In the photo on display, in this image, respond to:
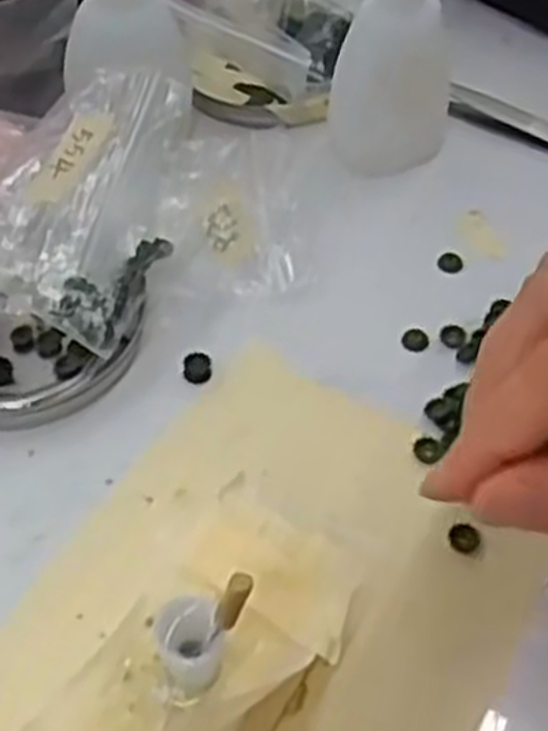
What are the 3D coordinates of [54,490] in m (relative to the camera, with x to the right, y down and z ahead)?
(-0.061, 0.034, 0.292)

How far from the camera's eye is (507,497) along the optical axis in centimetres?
22.9

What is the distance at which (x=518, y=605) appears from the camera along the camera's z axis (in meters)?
0.271

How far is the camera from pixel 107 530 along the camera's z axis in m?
0.285

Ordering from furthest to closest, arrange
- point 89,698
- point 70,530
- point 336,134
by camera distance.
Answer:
1. point 336,134
2. point 70,530
3. point 89,698

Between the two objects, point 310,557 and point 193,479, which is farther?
point 193,479

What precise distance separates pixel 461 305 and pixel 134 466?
0.116 m

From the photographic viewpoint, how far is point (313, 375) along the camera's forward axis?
0.319 m

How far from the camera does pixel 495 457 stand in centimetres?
23.1

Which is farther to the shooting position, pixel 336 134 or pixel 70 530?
pixel 336 134

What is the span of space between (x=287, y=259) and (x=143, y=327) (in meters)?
0.053

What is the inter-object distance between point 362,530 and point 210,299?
9.3cm

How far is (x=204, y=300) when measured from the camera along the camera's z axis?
33.2 cm

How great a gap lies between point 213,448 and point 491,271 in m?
0.114

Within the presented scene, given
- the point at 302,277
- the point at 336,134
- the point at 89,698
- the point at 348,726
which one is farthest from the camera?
the point at 336,134

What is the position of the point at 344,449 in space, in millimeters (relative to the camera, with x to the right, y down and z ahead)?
(20, 23, 303)

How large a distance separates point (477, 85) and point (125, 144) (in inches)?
6.12

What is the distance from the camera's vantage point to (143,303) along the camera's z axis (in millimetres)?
322

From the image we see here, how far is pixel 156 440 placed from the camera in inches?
11.92

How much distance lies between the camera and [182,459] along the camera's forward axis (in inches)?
11.76

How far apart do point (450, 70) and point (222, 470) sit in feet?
0.625

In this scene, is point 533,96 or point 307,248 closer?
point 307,248

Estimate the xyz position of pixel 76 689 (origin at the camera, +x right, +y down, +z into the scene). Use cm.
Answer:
(-4.1, 6.6, 22.4)
